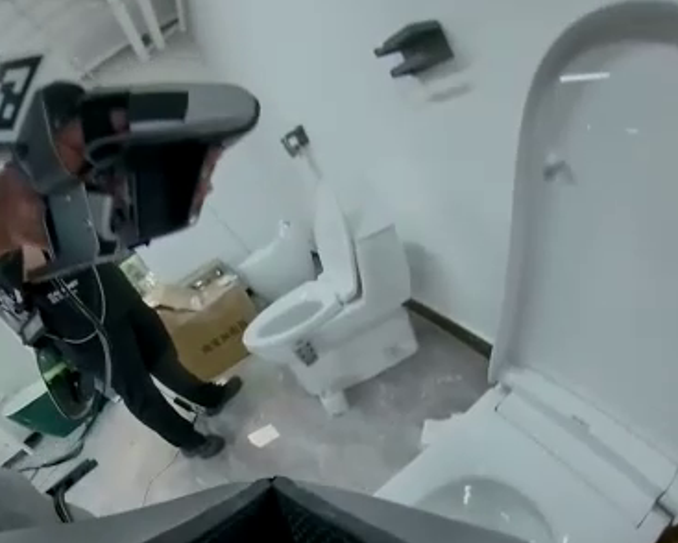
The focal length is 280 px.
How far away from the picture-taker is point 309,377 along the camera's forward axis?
3.680 ft

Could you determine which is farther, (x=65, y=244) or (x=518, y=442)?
(x=518, y=442)

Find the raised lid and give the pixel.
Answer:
(665, 217)

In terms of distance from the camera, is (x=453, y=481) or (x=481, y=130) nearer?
(x=453, y=481)

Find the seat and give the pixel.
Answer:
[555,466]

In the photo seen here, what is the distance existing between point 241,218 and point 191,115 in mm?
2529

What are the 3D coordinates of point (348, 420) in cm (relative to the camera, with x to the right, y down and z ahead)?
(5.7, 59.7, 104.0)

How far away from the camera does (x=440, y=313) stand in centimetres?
131.2

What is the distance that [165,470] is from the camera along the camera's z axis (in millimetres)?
1005

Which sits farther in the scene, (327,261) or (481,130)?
(327,261)

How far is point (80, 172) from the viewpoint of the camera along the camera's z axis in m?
0.126

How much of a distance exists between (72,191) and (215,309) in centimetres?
164.0

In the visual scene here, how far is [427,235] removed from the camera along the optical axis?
3.730 ft

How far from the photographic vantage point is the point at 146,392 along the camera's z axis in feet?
3.035

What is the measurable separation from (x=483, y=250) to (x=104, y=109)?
38.30 inches

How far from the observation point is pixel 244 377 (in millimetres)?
1529

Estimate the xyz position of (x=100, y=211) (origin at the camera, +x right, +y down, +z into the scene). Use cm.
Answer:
(-13.8, -4.5, 13.3)

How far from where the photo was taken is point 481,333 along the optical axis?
108.7cm

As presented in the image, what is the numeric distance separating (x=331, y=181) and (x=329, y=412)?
1.241 metres
